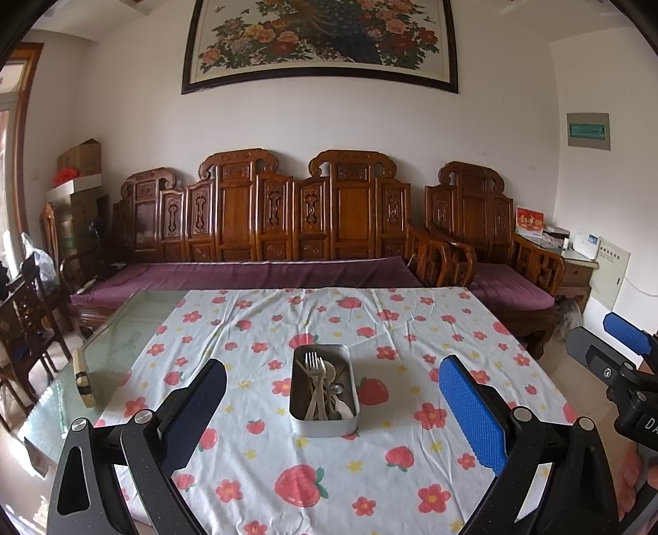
the point at <125, 277> depth: 1.30 meters
the point at <244, 434> observed depth: 0.39 meters
the point at <255, 387> distance from viewpoint: 0.51 meters
range the point at <125, 277> to the point at <255, 387>: 1.39 meters
the point at <217, 213> distance to camera: 1.52 meters
lens-to-point at <182, 455> distance: 0.06 meters
distance from camera to the point at <229, 226>: 1.54 meters
